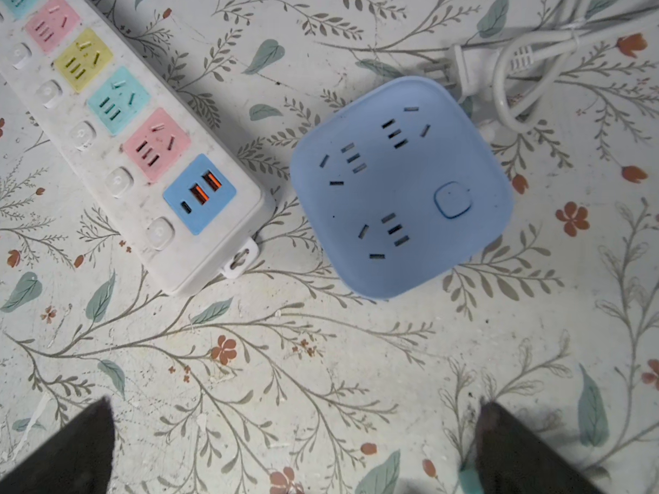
In a per-half count of items, which half's total, right or left, does the white power strip @ (110, 110) add to?
left
When pixel columns are numbered from the left, which object has the smaller column index, the blue square socket block @ (402, 185) or the white power strip @ (110, 110)?
the white power strip
